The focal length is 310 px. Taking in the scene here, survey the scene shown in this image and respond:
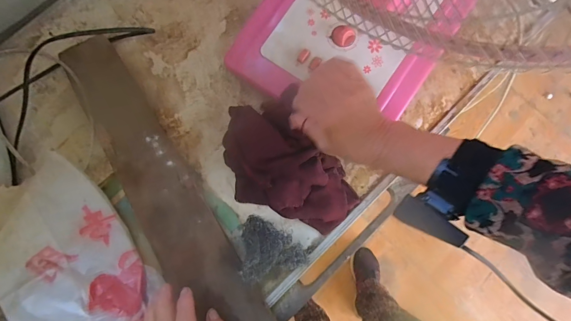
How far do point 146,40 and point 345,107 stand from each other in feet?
1.100

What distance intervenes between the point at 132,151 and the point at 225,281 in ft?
0.692

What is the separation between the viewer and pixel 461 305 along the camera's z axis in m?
1.108

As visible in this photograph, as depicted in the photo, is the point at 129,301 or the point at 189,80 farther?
the point at 189,80

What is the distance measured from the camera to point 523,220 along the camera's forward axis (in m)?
0.253

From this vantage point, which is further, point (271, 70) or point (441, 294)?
point (441, 294)

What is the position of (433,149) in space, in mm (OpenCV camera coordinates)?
(147, -11, 311)

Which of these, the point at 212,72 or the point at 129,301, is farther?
the point at 212,72

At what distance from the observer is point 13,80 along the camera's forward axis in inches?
18.29

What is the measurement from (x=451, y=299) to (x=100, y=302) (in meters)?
1.155

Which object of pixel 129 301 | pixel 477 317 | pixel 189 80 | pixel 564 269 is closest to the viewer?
pixel 564 269

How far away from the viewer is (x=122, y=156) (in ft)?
1.375

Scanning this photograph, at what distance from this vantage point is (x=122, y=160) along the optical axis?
0.418m

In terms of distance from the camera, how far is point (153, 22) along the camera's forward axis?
0.479 meters

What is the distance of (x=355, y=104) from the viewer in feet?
1.077

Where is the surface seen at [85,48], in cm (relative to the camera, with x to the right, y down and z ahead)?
(-28.9, -16.3, 45.4)

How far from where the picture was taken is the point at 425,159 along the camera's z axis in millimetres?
311

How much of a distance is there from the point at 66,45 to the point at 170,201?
293 millimetres

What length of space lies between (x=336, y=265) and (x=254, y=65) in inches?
11.44

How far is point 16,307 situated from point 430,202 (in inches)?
18.86

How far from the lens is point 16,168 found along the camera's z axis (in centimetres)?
42.9

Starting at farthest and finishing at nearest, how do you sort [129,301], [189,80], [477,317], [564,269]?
[477,317] > [189,80] > [129,301] > [564,269]

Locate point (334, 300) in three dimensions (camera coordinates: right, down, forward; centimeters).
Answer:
(18.1, 51.6, 115.1)
